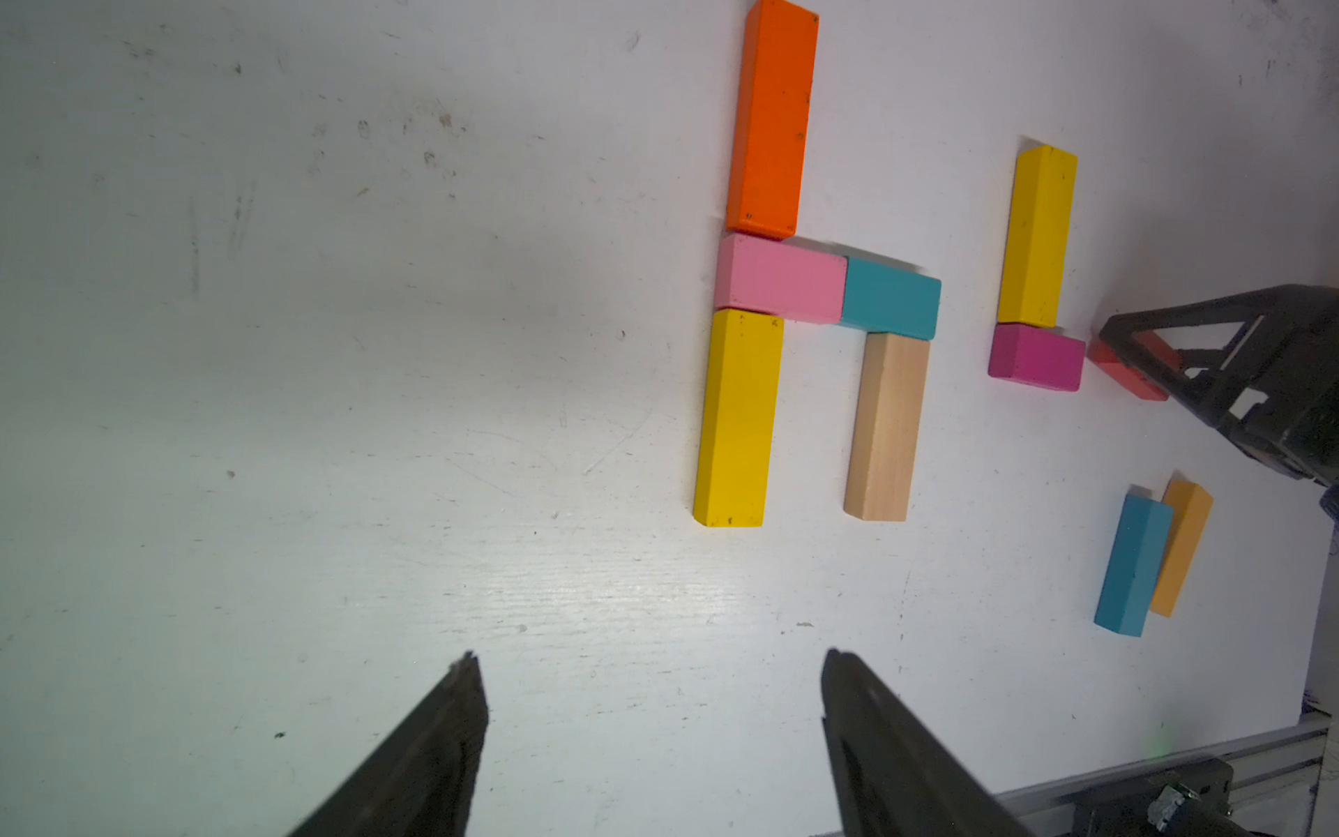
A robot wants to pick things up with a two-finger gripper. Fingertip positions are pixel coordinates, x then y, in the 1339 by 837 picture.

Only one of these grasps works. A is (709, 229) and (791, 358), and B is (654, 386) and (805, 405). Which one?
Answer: B

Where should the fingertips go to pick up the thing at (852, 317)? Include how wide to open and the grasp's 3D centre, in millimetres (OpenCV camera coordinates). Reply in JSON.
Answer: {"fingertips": [[682, 379], [785, 389]], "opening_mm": 52, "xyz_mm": [33, -12, 214]}

